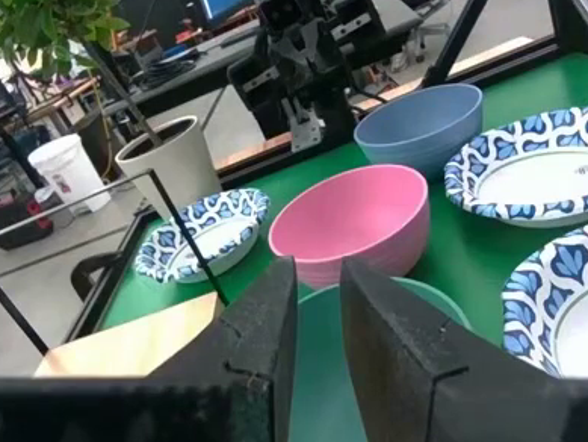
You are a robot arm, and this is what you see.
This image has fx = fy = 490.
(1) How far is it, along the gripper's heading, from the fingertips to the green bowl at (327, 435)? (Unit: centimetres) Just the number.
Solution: 16.4
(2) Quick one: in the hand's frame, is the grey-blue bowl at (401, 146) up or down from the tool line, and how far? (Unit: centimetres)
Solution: down by 7.7
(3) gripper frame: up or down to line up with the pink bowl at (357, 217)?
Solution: down
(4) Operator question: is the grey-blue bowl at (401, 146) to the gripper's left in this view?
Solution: No
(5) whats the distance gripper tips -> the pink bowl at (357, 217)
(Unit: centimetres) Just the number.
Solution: 40.1
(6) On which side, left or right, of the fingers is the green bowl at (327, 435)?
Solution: right
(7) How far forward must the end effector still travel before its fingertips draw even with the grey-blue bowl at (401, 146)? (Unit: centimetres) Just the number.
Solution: 41.2
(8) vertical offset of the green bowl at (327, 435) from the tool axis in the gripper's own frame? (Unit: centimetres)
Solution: down by 21.9
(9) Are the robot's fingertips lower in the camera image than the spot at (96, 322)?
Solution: No
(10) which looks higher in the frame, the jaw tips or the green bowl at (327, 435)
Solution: The jaw tips
